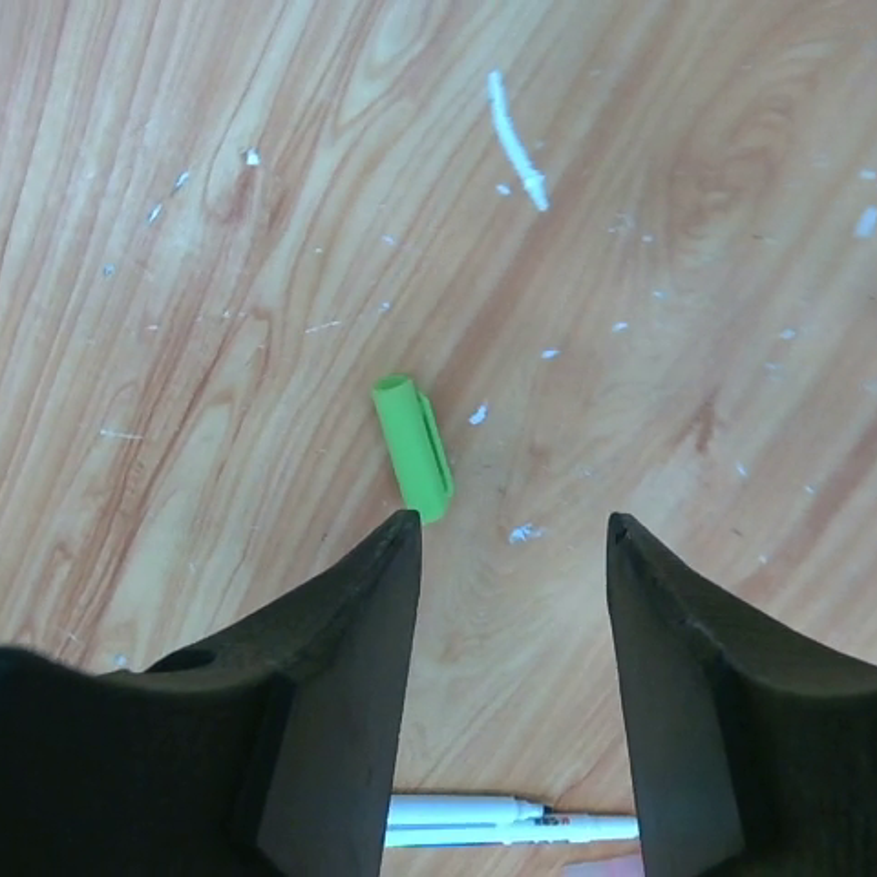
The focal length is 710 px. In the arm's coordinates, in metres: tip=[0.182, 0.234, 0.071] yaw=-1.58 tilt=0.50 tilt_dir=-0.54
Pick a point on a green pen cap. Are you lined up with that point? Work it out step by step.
Green pen cap: at (404, 410)
Going straight down, the gripper lands at: (441, 421)
Error right in the image ≈ -0.011 m
Error up in the image ≈ 0.008 m
Image right, in the arm's axes = (cos(yaw), sin(yaw)) = (cos(-1.58), sin(-1.58)) = (-0.009, -1.000)
Image up, in the arm's axes = (-sin(yaw), cos(yaw)) = (1.000, -0.009)
Move = error right × image right + error up × image up = -0.011 × (-0.009, -1.000) + 0.008 × (1.000, -0.009) = (0.008, 0.011) m
New position = tip + move = (0.182, 0.234) + (0.008, 0.011) = (0.190, 0.245) m
Length of the move = √(0.008² + 0.011²) = 0.014 m
Lined up (within 0.02 m)? 0.014 < 0.02, so yes
